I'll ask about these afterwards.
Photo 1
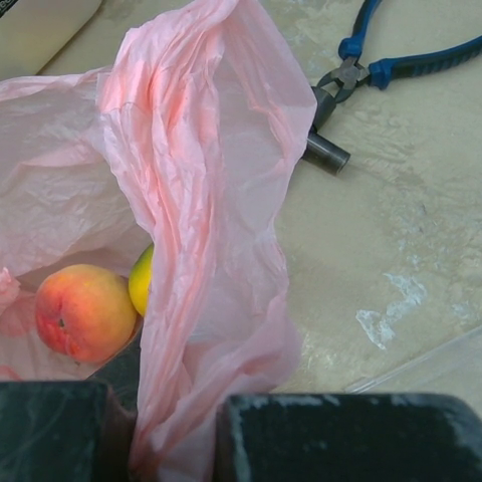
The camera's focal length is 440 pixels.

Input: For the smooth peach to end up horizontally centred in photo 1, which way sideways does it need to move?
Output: right
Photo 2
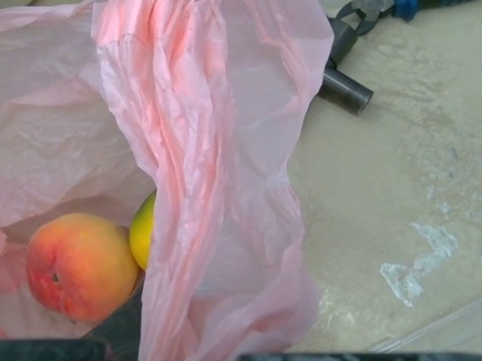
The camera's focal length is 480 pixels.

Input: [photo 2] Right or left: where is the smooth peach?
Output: left
